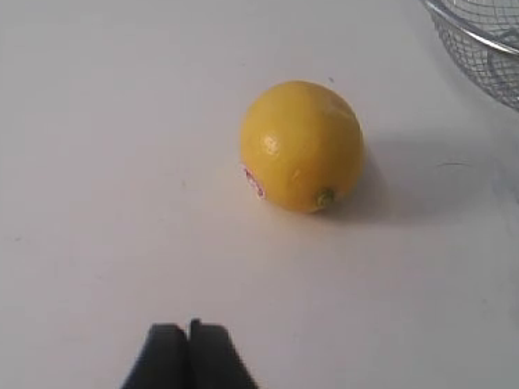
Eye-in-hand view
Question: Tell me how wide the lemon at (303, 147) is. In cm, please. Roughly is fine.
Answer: Looks like 5 centimeters.

